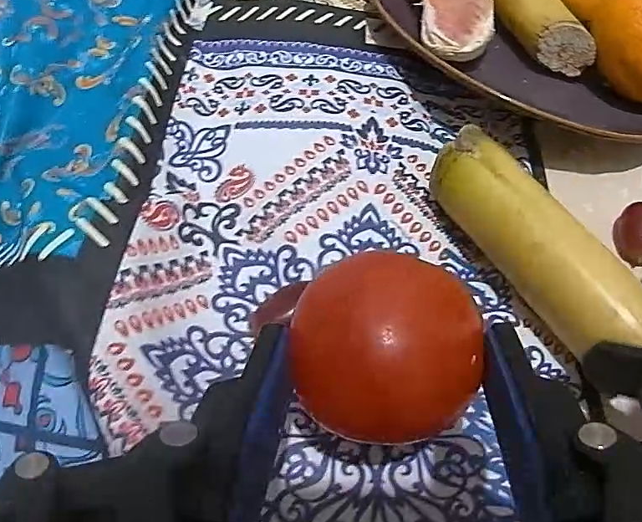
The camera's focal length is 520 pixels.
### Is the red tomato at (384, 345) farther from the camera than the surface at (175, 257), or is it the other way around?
The farther one is the surface at (175, 257).

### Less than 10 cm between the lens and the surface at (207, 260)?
no

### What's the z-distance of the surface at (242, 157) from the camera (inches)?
8.0 in or so.

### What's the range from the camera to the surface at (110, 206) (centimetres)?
Looks like 16.6 cm.

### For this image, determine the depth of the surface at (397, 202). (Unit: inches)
Depth: 7.7 in.

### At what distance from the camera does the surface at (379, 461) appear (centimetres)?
Approximately 14.6 cm.

